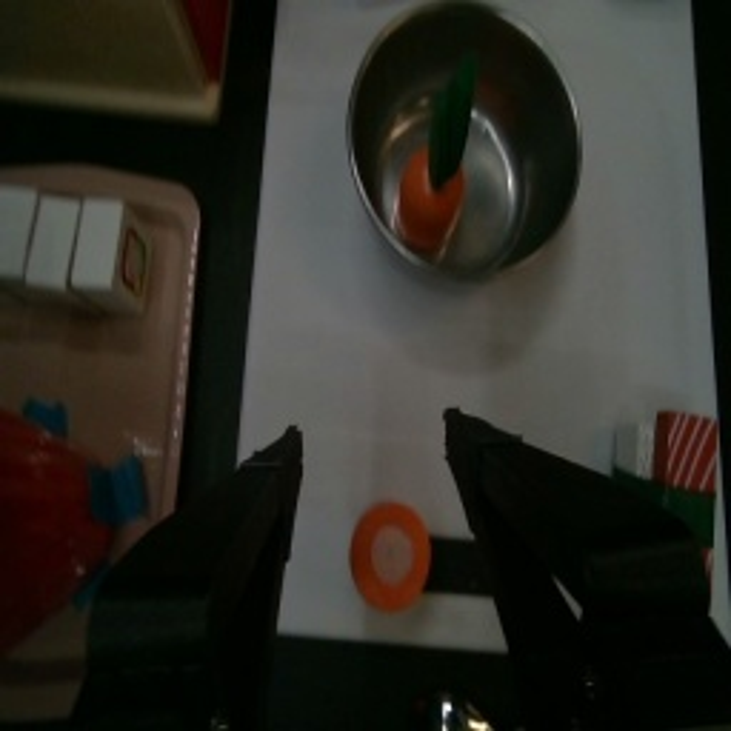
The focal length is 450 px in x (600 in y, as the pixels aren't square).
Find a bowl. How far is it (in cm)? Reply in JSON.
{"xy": [521, 164], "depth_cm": 26.4}
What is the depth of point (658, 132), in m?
0.28
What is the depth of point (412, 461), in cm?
25.6
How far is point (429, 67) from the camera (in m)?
0.26
